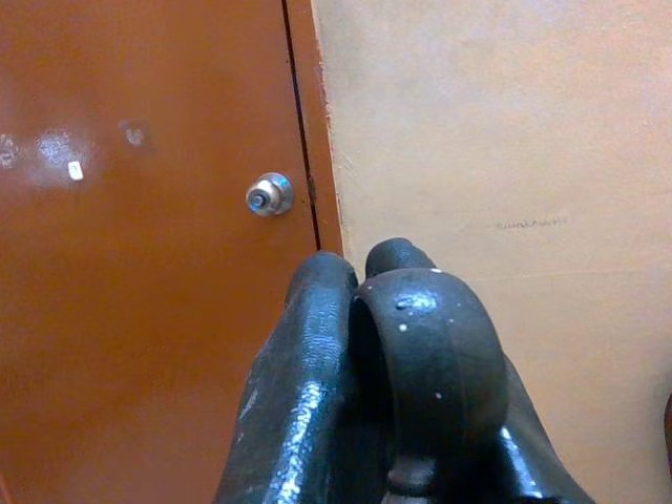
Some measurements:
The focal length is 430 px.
<question>what is distance between the spot at pixel (329, 114) and the spot at pixel (621, 257)
Report lengths in centimeters. Roughly is fine. Leave out the unit.</question>
<answer>40</answer>
<question>Range to the spot at pixel (503, 21)? Report lengths in centimeters. Roughly is fine. Leave out the unit.</question>
<answer>46</answer>
<question>What distance separates the spot at pixel (329, 114) from the camera? Report lengths in centimeters. Roughly is fine. Leave out the unit.</question>
<answer>54</answer>
<question>Please report the distance between the lens and the spot at pixel (494, 79). Report lengths in centimeters. Roughly is fine. Leave out the unit.</question>
<answer>48</answer>
<question>How much further away from here is the spot at pixel (596, 229) than the spot at pixel (470, 319)? Report lengths in centimeters. Roughly is fine. Leave out the unit.</question>
<answer>45</answer>
<question>Could you estimate how far the spot at pixel (469, 274) is from the camera? Report lengths in centimeters. Roughly is fine. Leave out the unit.</question>
<answer>56</answer>
<question>what depth is the spot at pixel (621, 257) at
Report lengths in centimeters. Roughly is fine. Leave out the unit.</question>
<answer>52</answer>
